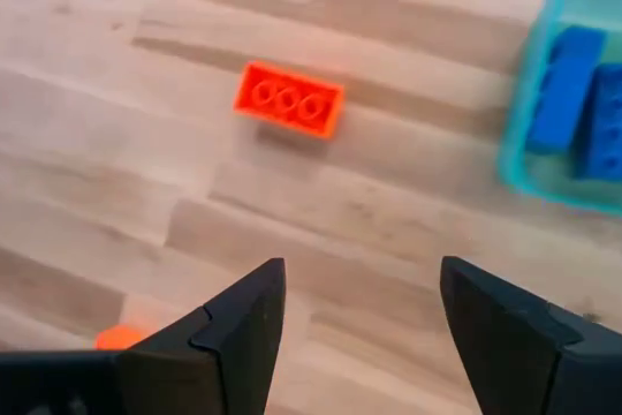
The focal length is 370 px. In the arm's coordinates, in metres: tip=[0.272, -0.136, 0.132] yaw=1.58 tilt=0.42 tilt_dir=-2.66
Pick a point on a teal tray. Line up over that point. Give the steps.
Teal tray: at (532, 161)
Spot straight below the gripper: (390, 238)
Error right in the image ≈ 0.090 m
Error up in the image ≈ 0.050 m
Image right, in the arm's axes = (cos(yaw), sin(yaw)) = (cos(1.58), sin(1.58)) = (-0.009, 1.000)
Image up, in the arm's axes = (-sin(yaw), cos(yaw)) = (-1.000, -0.009)
Move = error right * image right + error up * image up = 0.090 * (-0.009, 1.000) + 0.050 * (-1.000, -0.009) = (-0.051, 0.090) m
New position = tip + move = (0.272, -0.136) + (-0.051, 0.090) = (0.221, -0.046) m
Distance to move = sqrt((-0.051)^2 + 0.090^2) = 0.103 m
Lined up before moving (within 0.02 m)? 0.103 >= 0.02, so no
